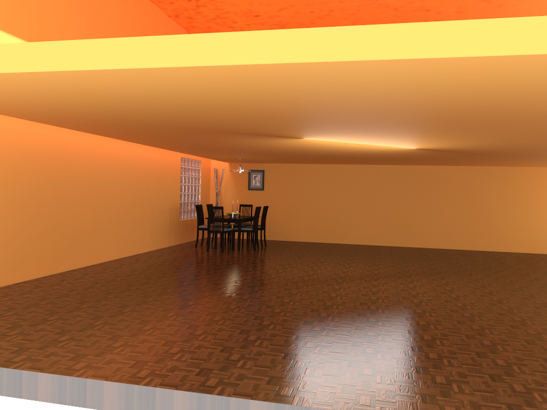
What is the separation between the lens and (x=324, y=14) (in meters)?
8.23

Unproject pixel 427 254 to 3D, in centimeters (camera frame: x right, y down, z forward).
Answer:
(282, 92, 870)

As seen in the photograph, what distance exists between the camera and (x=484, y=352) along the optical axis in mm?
3291

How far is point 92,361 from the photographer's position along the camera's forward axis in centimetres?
291

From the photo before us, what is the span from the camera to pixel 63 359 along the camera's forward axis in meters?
2.94

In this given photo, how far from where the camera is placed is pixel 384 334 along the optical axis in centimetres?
364

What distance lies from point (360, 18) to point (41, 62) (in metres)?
6.89

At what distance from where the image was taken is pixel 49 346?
317cm

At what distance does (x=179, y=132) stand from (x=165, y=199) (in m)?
3.56

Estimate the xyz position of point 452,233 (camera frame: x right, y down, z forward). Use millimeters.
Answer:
(3690, 577, 9754)

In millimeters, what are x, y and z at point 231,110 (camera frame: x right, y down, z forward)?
(-336, -756, 3798)

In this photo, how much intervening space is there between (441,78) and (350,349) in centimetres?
186

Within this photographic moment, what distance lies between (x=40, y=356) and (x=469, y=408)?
99.3 inches

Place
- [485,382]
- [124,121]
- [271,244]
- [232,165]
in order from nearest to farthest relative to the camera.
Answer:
[485,382], [124,121], [271,244], [232,165]

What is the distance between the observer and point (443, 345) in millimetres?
3407

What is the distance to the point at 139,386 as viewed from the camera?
8.44 feet

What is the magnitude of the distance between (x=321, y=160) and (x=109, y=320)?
6199 millimetres

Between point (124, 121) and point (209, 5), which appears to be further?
point (209, 5)

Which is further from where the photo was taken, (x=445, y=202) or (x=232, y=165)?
(x=232, y=165)

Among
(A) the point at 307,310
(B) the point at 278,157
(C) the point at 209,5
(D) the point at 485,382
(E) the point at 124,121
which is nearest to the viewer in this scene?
(D) the point at 485,382

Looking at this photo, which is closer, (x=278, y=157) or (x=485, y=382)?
(x=485, y=382)

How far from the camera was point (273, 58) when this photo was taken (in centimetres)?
237

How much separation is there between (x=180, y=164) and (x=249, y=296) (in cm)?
498
